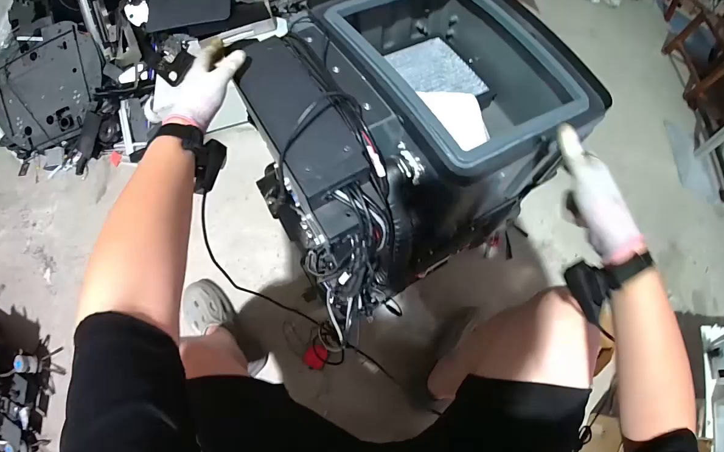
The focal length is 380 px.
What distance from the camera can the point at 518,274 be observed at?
97.3 cm

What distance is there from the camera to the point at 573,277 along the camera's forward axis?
0.364 metres

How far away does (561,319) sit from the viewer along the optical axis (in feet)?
1.474

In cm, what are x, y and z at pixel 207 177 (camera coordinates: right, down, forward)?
(-18.9, -6.5, 43.6)

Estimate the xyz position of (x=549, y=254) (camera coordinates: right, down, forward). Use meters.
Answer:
(0.544, 0.064, 0.985)

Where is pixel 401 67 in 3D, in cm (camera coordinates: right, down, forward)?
(8.2, -31.1, 68.2)

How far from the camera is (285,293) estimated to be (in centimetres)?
94.3

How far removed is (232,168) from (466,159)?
0.814m

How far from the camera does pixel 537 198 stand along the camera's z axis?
3.349 ft

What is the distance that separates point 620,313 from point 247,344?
0.874 metres

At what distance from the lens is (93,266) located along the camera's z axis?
0.866 ft

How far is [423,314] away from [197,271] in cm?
63.8

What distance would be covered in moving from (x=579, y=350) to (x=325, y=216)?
388mm

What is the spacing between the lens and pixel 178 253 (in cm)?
32.9

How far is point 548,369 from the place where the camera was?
16.90 inches

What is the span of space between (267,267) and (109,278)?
713 mm

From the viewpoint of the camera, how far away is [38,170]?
1.134 m
